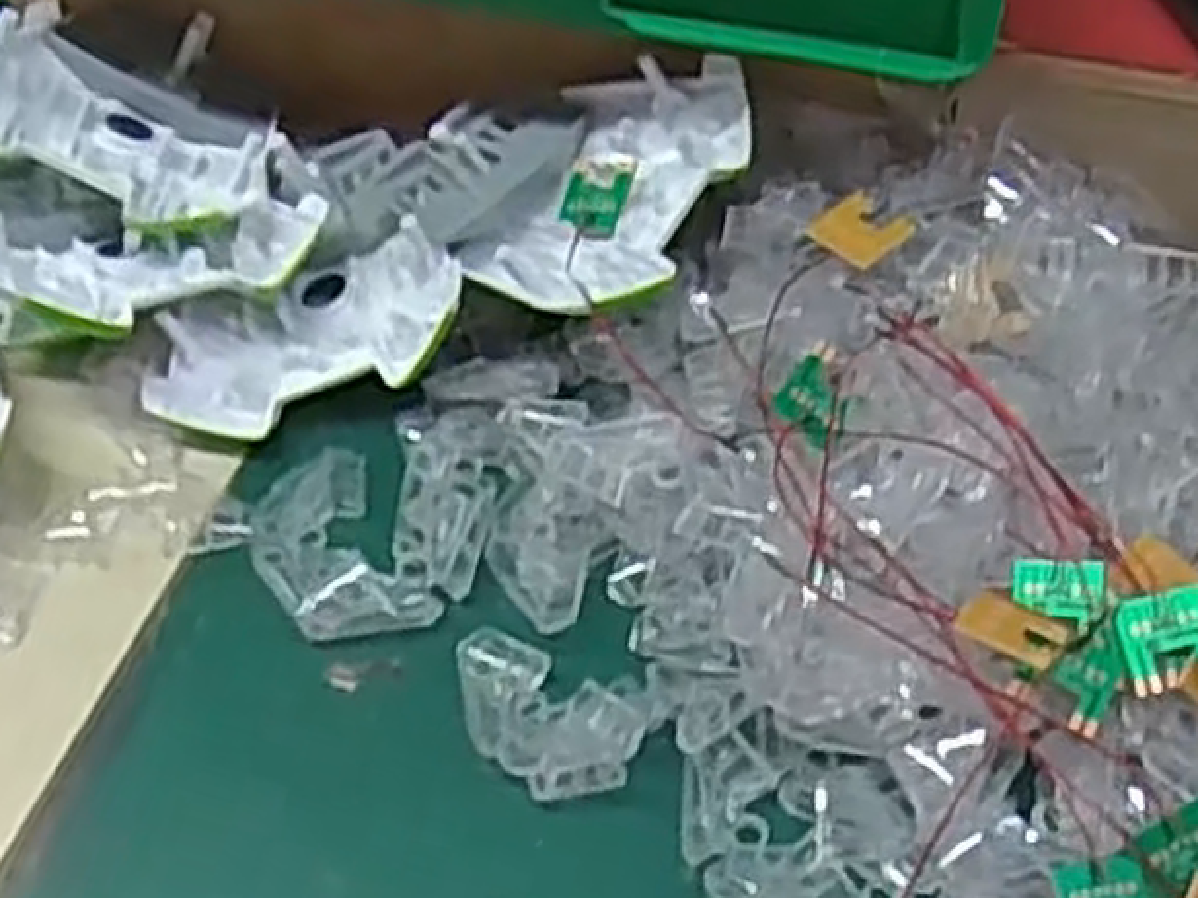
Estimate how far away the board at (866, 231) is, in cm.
48.4
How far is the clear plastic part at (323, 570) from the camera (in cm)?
45.2
